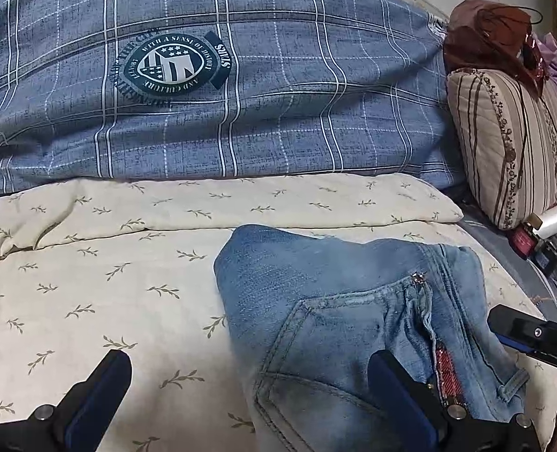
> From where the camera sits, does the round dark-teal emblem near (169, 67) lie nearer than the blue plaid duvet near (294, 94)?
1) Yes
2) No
1
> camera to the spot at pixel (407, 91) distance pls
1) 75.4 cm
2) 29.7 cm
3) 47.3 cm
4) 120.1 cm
3
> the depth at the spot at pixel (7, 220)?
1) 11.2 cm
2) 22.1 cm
2
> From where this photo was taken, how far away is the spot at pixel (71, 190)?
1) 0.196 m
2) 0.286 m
2
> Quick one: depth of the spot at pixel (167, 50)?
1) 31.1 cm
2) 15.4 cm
1
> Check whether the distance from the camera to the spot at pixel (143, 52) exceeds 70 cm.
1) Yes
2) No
2
